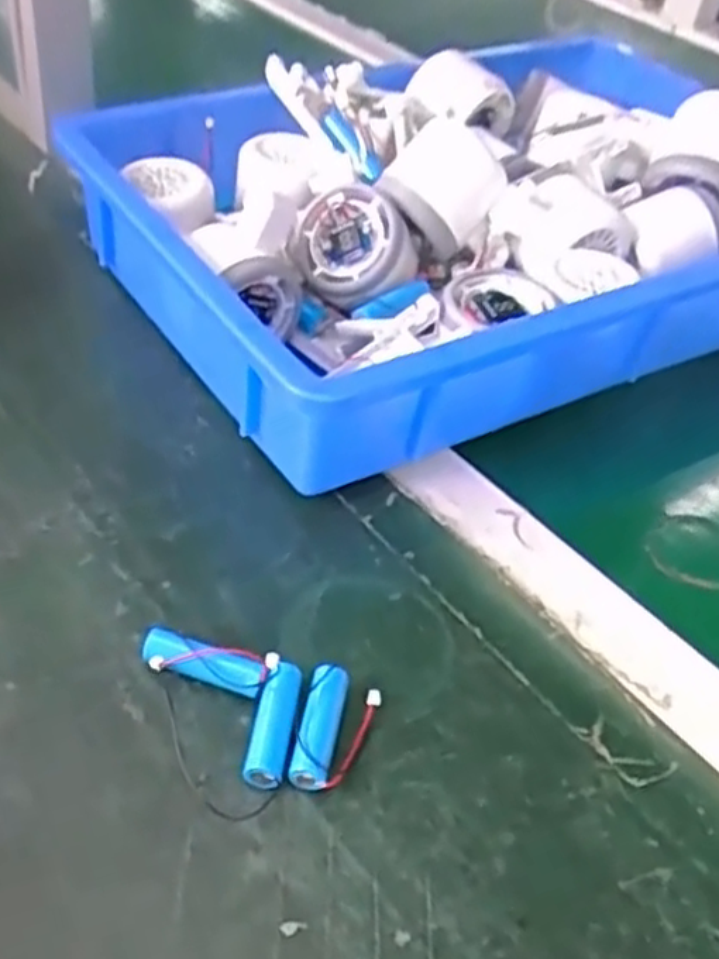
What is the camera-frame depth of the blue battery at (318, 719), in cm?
34.6
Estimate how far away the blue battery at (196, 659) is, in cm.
36.0
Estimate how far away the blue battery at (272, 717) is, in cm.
34.4
